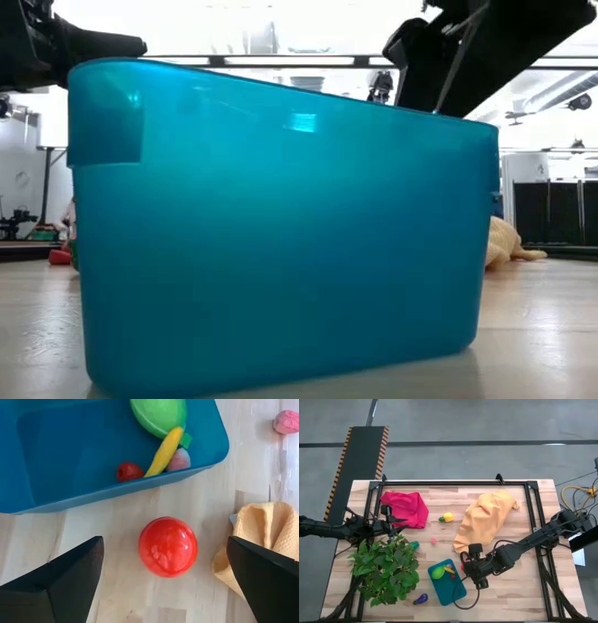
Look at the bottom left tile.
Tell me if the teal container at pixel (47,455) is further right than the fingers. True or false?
False
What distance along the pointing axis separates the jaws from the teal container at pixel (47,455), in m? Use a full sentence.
For the fingertips to be even with the teal container at pixel (47,455), the arm must advance 0.114 m.
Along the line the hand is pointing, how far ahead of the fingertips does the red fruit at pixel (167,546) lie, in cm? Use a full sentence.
The remaining forward travel before the fingers are even with the red fruit at pixel (167,546) is 5.5 cm.
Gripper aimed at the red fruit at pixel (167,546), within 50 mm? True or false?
True
